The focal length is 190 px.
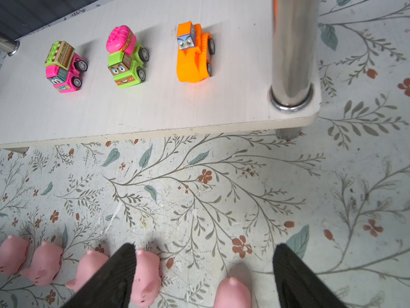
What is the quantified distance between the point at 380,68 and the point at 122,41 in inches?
9.90

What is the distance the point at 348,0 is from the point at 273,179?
0.694 ft

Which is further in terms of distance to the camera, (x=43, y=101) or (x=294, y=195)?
(x=43, y=101)

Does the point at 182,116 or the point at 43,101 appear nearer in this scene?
the point at 182,116

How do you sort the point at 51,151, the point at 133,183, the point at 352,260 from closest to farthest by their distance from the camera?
the point at 352,260, the point at 133,183, the point at 51,151

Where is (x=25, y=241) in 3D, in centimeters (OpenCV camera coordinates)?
(-26.6, 12.2, 28.3)

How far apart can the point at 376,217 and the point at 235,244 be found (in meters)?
0.12

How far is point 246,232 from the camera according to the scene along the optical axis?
0.617 ft

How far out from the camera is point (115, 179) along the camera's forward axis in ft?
0.86

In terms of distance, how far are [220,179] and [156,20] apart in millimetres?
190

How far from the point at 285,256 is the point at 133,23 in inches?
10.79

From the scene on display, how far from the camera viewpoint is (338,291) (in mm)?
154

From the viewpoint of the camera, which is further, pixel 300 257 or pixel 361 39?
pixel 361 39

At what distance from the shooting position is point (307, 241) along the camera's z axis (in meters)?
0.17

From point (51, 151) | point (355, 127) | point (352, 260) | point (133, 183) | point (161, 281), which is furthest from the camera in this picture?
point (51, 151)

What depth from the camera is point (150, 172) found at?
0.24m

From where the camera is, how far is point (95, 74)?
231mm

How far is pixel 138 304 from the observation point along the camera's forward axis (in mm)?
188

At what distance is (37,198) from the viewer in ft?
1.01

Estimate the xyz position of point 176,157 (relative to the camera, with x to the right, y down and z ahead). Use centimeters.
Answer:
(-3.6, 0.4, 23.7)

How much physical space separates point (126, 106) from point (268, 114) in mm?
144

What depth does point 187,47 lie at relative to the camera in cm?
15.3

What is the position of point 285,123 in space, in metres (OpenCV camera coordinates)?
(0.062, -0.022, 0.144)
